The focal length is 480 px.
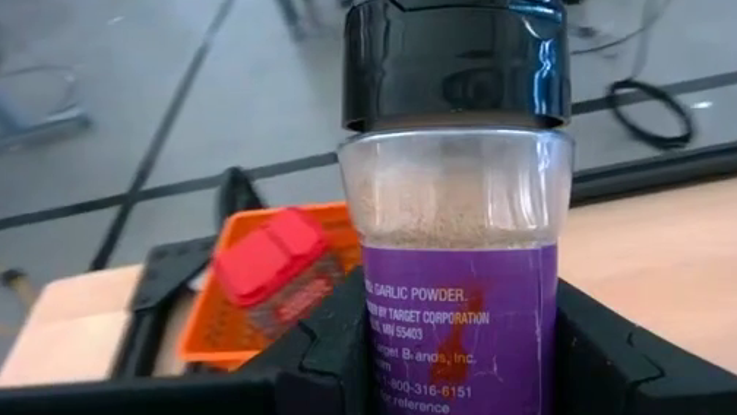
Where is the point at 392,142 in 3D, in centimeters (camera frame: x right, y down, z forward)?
(0.4, -1.0, 7.4)

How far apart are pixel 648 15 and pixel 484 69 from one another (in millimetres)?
2345

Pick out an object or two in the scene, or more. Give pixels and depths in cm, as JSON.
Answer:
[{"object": "garlic powder jar", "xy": [458, 211], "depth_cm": 7.1}, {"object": "orange bin", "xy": [214, 325], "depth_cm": 29.3}]

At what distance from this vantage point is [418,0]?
0.073 meters

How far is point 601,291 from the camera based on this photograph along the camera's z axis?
0.294m

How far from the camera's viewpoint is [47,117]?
8.333 ft

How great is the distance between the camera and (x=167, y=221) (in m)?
1.815

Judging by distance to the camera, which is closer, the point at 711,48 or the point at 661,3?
the point at 711,48

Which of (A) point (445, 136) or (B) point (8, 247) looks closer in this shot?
(A) point (445, 136)

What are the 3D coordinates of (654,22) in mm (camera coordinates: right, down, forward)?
(1202, -778, 1873)

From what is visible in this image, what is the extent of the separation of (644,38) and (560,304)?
217.1 centimetres

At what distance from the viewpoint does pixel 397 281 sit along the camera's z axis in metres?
0.076

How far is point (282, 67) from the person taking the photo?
236.5 cm

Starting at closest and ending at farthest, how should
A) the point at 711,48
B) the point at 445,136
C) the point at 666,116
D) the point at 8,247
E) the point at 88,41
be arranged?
the point at 445,136
the point at 666,116
the point at 711,48
the point at 8,247
the point at 88,41

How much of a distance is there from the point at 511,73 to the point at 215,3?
3.501 metres

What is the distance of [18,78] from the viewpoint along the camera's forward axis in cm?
301.8

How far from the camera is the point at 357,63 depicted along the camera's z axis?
79 mm
